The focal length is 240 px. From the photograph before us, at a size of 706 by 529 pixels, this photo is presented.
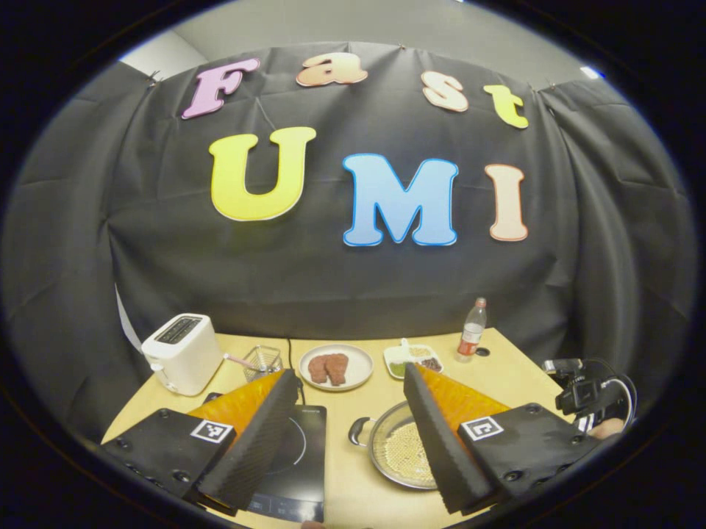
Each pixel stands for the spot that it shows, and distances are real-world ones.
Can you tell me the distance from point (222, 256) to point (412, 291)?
2.111 feet

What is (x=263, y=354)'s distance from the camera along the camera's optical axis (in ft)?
1.971

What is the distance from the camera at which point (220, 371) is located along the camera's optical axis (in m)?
0.575

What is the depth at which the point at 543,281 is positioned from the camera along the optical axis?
76.1 cm

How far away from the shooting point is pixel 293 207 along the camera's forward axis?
0.663m

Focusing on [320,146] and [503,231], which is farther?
[503,231]

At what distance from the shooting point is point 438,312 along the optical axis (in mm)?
776

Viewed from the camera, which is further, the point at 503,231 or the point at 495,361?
the point at 503,231

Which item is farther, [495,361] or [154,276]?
[154,276]

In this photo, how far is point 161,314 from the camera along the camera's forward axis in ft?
2.366

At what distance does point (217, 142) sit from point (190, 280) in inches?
21.88

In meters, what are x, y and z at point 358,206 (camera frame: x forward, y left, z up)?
(0.673, -0.017, 0.193)

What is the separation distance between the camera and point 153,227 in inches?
24.81

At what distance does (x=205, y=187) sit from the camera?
0.617m

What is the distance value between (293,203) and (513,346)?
93.9 centimetres

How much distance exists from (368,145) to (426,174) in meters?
0.206

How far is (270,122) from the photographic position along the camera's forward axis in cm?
58.3

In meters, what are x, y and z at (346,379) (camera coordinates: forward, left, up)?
(0.592, 0.017, -0.370)

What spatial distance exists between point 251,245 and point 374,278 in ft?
1.328

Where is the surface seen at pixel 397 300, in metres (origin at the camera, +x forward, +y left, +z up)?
(0.756, -0.147, -0.133)

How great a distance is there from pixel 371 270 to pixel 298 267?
22.4 centimetres
